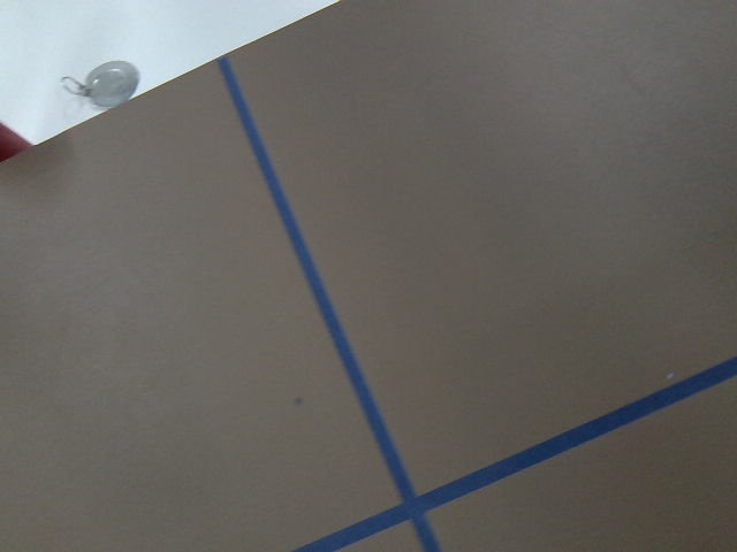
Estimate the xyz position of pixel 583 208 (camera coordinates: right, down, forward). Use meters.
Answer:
(0.149, -0.048, 0.372)

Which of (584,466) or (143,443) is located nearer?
(584,466)

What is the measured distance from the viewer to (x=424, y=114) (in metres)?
0.416

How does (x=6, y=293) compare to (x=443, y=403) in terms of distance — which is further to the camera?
(x=6, y=293)

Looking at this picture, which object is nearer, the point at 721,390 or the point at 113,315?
the point at 721,390

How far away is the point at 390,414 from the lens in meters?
0.352

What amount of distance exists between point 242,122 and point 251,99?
0.074 ft

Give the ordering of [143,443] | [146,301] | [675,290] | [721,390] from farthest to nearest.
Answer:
[146,301], [143,443], [675,290], [721,390]

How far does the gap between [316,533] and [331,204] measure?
0.750 ft

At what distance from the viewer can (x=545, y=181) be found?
38.3 cm

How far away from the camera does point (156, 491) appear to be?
364 millimetres

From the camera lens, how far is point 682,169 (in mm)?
368

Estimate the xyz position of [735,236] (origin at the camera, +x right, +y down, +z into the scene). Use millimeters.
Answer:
(240, -27, 349)

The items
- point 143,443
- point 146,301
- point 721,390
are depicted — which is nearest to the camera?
point 721,390

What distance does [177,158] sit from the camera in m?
0.443

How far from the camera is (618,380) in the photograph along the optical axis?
33.5 centimetres

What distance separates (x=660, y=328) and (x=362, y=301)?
0.195 meters

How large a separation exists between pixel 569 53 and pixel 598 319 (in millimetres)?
209

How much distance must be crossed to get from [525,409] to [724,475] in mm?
117

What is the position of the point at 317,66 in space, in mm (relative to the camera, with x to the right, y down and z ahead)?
(-43, -178, 447)

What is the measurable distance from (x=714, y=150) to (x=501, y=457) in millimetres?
257

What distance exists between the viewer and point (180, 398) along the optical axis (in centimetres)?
38.0

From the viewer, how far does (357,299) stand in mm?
380
